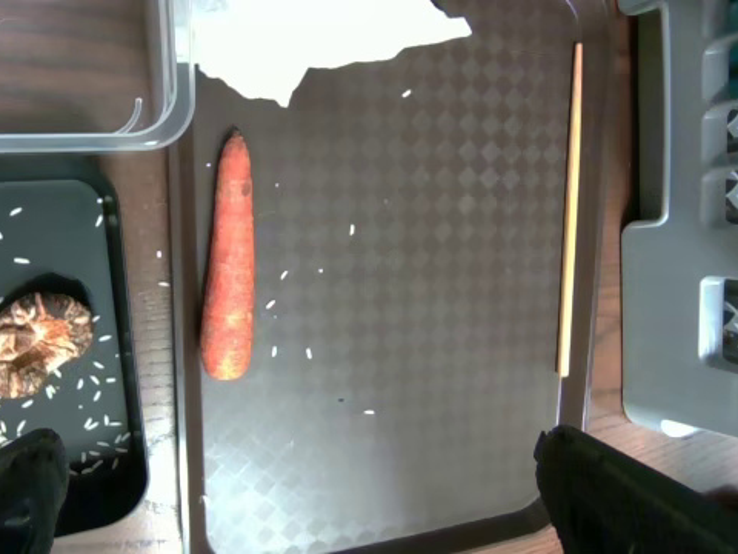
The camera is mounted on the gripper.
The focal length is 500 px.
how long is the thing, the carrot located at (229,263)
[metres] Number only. 0.139
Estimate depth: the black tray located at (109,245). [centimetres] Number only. 27.2
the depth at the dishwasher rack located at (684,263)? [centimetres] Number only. 34.8
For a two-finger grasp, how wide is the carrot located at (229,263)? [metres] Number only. 0.026
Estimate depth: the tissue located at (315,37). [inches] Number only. 10.5
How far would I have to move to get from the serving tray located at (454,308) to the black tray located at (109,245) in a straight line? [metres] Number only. 0.225
